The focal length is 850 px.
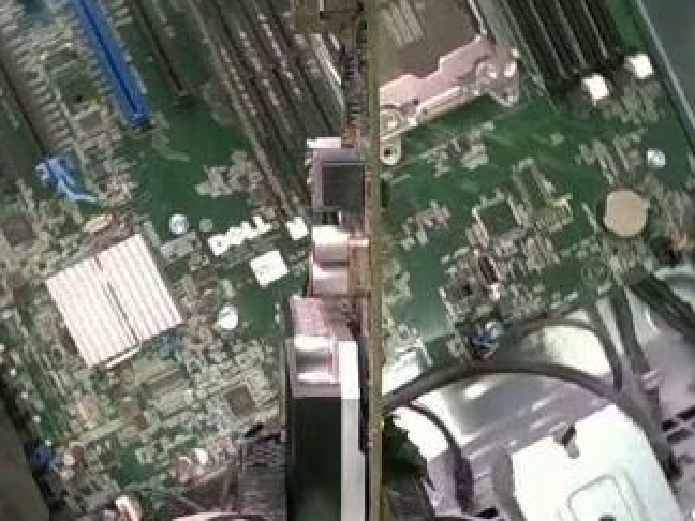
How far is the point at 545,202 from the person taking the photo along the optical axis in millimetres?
365

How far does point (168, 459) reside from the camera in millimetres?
359

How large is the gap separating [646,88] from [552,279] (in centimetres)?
9.1

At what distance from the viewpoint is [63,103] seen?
341 mm

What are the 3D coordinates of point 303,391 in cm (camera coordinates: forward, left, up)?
(13.4, 0.7, -2.0)

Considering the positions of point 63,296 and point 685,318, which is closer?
point 63,296

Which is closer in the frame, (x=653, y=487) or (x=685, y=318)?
(x=653, y=487)

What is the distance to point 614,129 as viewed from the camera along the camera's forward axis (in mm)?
365

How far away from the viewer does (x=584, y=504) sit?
0.292 metres

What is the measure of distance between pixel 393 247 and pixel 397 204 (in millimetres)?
18

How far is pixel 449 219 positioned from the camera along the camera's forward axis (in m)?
0.362

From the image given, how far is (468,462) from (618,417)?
106 millimetres

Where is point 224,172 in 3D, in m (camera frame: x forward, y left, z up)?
(0.349, 0.052, 0.037)

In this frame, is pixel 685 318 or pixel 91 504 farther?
pixel 685 318

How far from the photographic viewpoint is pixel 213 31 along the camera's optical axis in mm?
343

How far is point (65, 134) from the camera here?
342mm

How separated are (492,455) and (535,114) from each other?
15.1 cm

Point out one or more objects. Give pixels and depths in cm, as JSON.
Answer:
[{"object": "gpu", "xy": [342, 309], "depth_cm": 14.8}]
